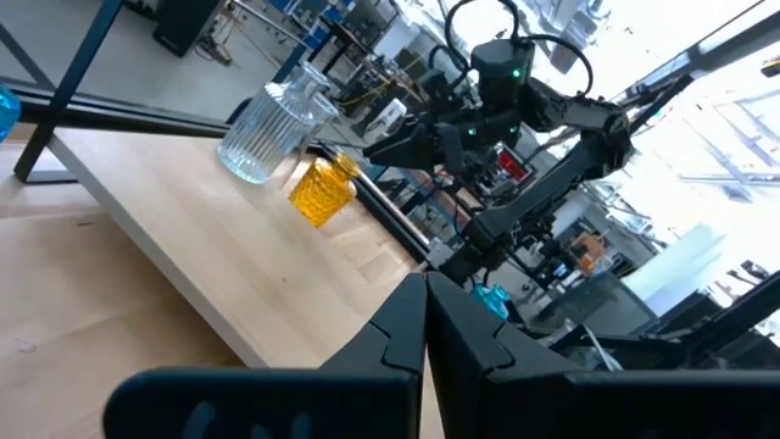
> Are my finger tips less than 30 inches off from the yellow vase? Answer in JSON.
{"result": true}
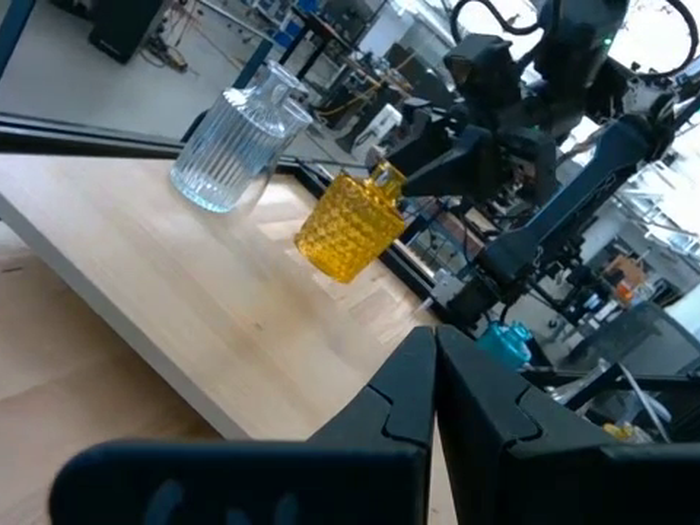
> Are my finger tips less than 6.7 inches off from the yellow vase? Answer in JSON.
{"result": false}
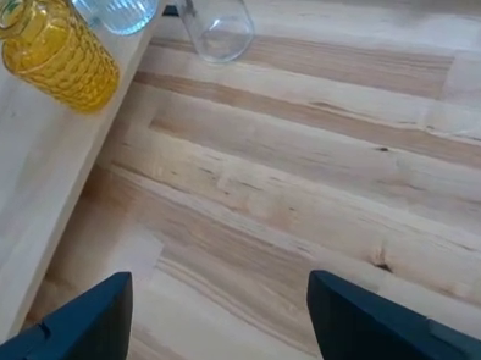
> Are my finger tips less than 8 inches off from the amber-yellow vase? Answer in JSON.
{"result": false}
